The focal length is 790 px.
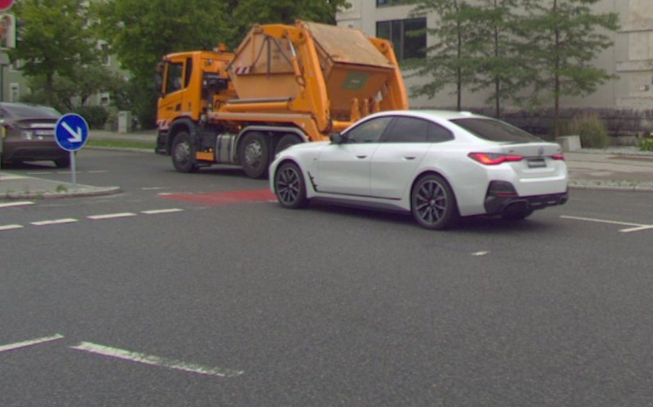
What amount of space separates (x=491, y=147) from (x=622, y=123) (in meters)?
21.3

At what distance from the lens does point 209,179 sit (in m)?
18.5

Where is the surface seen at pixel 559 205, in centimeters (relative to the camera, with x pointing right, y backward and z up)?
(252, -835, -5)

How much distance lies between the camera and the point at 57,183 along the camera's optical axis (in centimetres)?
1616

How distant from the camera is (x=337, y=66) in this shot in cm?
1526

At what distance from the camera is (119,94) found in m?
55.4

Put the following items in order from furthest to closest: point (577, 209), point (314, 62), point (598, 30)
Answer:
point (598, 30), point (314, 62), point (577, 209)

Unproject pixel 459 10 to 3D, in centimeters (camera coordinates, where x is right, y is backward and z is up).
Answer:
(517, -2993, 732)

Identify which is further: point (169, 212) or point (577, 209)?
point (169, 212)

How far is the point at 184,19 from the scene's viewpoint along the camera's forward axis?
30913 millimetres

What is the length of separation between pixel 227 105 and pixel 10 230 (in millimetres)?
8556

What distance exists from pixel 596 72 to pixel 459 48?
6613mm

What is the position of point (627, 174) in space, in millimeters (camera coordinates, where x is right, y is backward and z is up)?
(3582, -9030, 303)

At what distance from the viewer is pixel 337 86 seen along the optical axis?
50.1ft

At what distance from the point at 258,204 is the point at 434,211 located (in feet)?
12.8

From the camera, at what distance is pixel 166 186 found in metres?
16.1

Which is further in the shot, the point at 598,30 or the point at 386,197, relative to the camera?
the point at 598,30

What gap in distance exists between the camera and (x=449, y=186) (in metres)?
9.31

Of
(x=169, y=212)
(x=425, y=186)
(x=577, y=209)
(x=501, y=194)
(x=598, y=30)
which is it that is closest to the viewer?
(x=577, y=209)

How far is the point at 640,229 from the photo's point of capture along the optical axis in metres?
9.63

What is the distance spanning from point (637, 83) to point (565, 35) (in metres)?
3.71

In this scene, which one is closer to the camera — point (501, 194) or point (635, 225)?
point (501, 194)

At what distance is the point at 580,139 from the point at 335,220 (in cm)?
364
